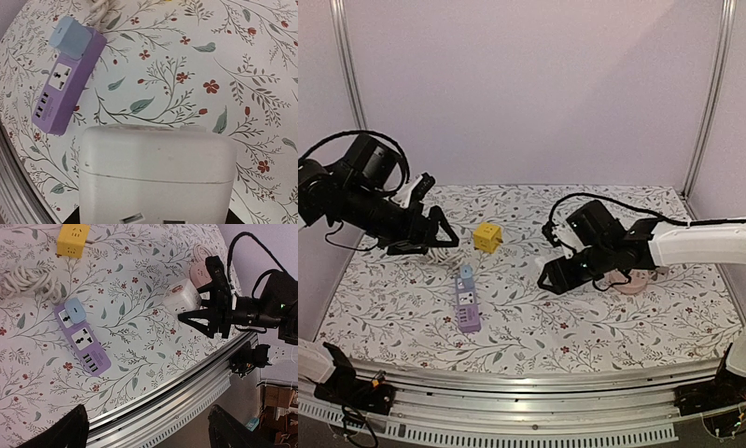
Q1. Check: the light-blue plug at [70, 37] nearer than 40 cm to camera? Answer yes or no.
A1. Yes

Q2. Looking at this photo, would you say the spot at [44, 60] is nearer to the camera than the spot at [174, 78]? Answer yes or no.
A2. No

Q3. Give me the direct distance from the light-blue plug at [70, 37] to the strip at [67, 88].
A3. 6.6 cm

Q4. Is the strip at [67, 88] farther from the camera than the spot at [257, 196]? Answer yes or no.
A4. Yes

Q5. Which one is deeper in the image, the spot at [110, 63] or the spot at [259, 173]?
A5. The spot at [110, 63]

Q6. What's the z-distance of the spot at [180, 61] from the camera?
A6. 21.1 cm

Q7. how far away is the spot at [215, 22] from the camera in this shot
A7. 20.5 cm

